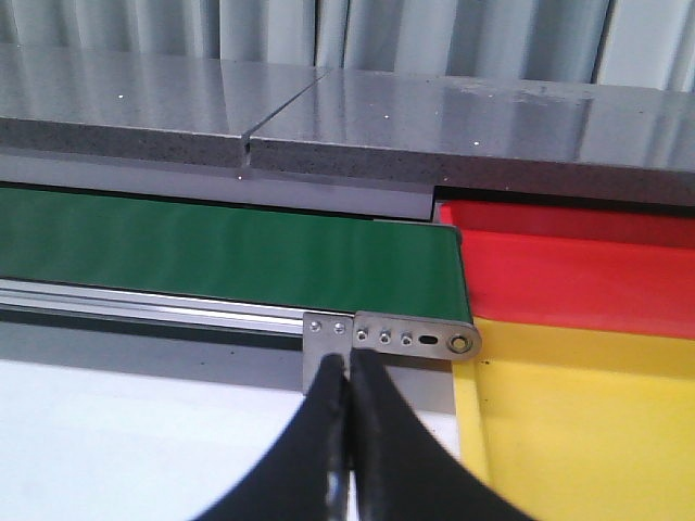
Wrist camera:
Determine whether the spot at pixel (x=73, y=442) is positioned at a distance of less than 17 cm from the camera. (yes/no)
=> no
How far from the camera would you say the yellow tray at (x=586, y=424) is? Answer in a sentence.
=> The picture puts the yellow tray at (x=586, y=424) at a depth of 35.3 cm.
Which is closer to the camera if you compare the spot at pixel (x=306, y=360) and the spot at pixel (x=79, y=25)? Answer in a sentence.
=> From the camera's viewpoint, the closer of the spot at pixel (x=306, y=360) and the spot at pixel (x=79, y=25) is the spot at pixel (x=306, y=360).
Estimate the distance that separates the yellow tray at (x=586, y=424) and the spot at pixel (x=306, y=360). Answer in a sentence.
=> The estimated distance from the spot at pixel (x=306, y=360) to the yellow tray at (x=586, y=424) is 18.8 cm.
